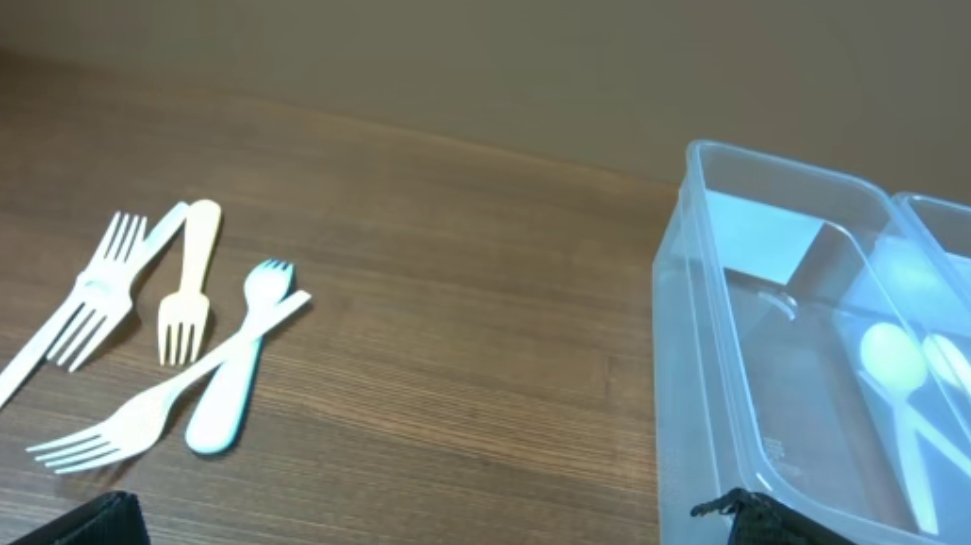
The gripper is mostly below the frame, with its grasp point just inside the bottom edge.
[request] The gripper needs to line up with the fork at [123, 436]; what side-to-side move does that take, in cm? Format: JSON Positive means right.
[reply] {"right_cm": -14.5}
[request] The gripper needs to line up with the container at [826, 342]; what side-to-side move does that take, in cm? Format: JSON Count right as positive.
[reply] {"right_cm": 27.1}
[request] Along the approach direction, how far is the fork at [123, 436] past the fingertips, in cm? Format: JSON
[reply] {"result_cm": 15.2}
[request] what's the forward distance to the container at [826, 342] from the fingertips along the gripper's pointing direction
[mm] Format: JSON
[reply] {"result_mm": 302}
